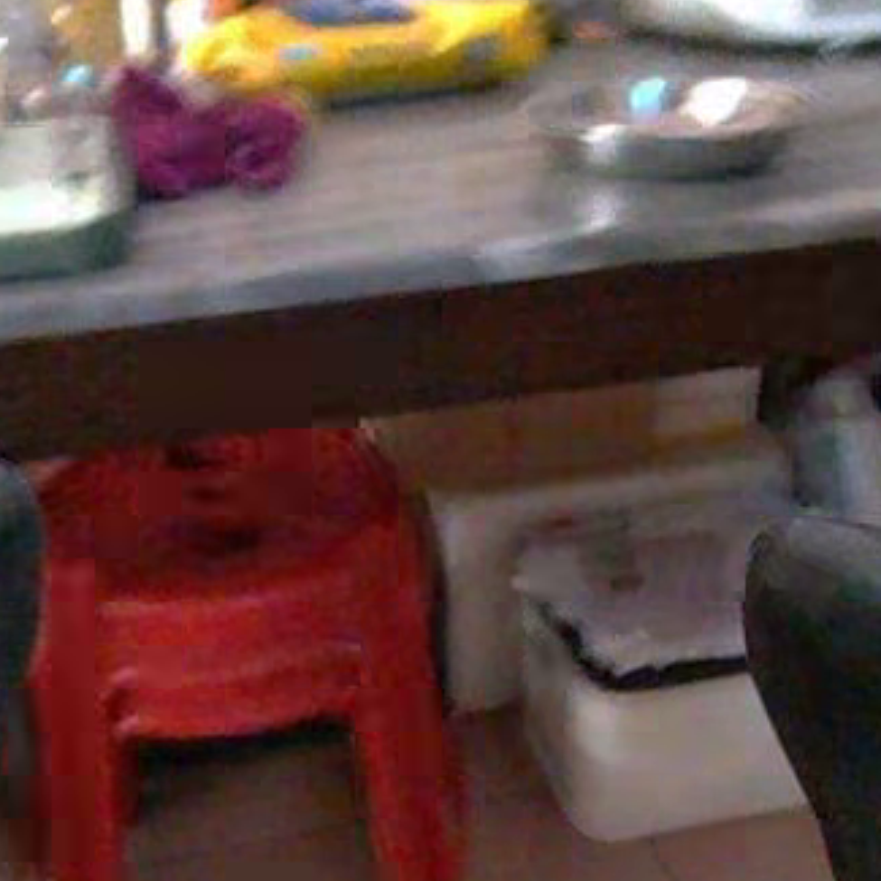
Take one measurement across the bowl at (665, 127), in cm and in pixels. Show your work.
Real span ≈ 13.0 cm
Opposite edges: (538, 127), (795, 127)
Apparent span = 795 − 538 = 257 px
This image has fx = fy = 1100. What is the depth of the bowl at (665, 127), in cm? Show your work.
Depth = focal length × real span ÷ apparent span = 1100 × 13.0 ÷ 257 = 55.6 cm
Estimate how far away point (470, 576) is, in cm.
111.8
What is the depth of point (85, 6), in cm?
96.6
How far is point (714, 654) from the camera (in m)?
0.941
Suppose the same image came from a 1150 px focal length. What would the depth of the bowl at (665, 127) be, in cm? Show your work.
Depth = focal length × real span ÷ apparent span = 1150 × 13.0 ÷ 257 = 58.2 cm
